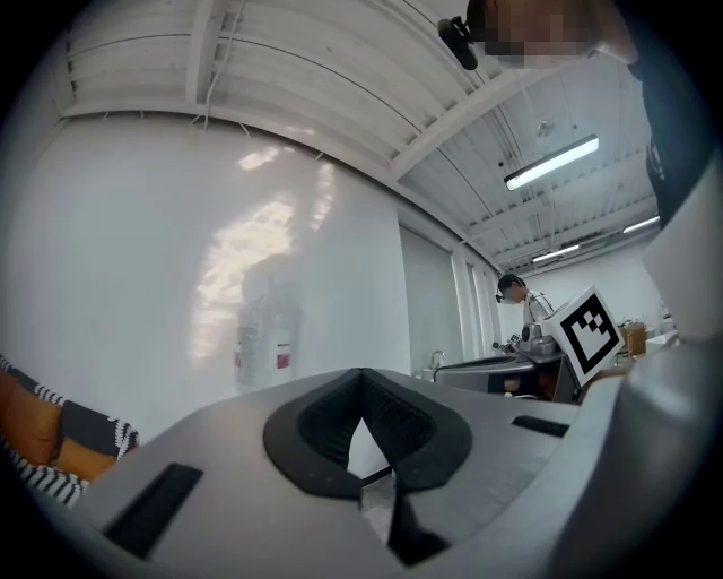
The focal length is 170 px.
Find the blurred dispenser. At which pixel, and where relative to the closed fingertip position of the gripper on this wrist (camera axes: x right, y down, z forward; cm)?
(267,340), offset (-36.8, 16.1, 49.1)

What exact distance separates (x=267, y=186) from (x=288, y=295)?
795 mm

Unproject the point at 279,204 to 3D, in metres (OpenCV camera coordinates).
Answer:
(-0.544, -0.558, 1.036)

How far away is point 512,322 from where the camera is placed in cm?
355.3

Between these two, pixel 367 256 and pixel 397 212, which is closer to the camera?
pixel 367 256

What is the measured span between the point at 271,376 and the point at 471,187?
2697mm

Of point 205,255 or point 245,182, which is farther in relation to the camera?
point 245,182

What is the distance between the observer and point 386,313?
1.327 meters

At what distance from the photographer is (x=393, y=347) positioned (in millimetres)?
1278

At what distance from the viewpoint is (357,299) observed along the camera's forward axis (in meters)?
1.199

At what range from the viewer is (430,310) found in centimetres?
198.0

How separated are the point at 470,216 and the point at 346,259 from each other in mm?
2375

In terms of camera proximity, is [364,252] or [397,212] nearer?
[364,252]

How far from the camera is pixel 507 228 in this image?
2.526m

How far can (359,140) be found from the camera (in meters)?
1.324

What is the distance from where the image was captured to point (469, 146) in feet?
4.146

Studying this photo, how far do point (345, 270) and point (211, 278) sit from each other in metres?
0.820

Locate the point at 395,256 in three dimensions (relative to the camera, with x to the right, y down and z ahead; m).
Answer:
(0.340, -0.281, 1.568)
